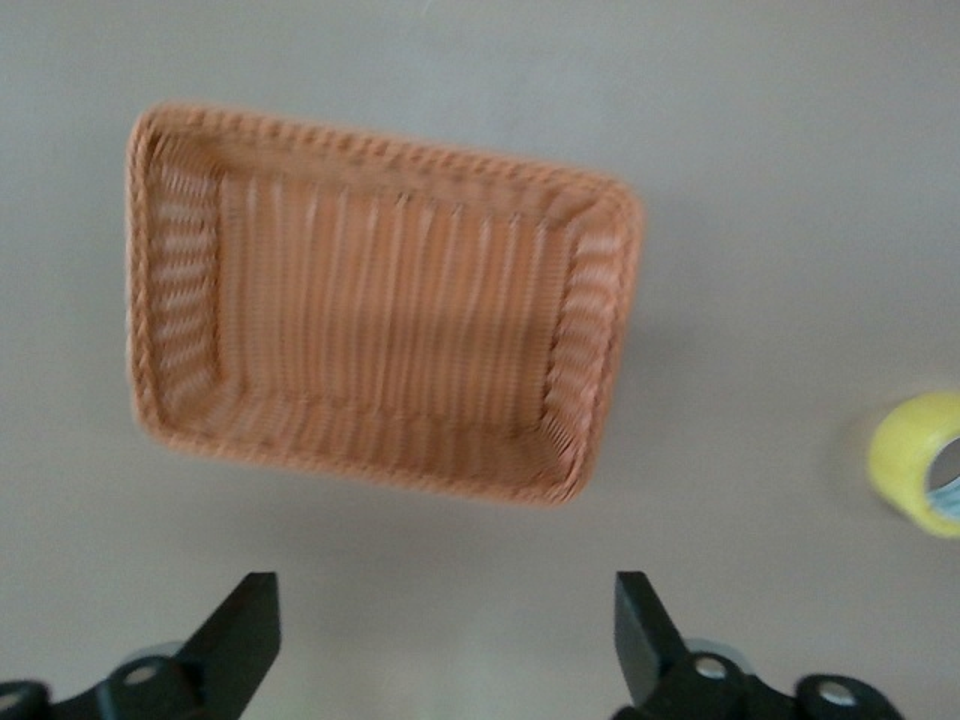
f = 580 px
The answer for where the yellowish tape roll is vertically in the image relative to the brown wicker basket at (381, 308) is down.
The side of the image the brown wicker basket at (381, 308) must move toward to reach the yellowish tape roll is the right.
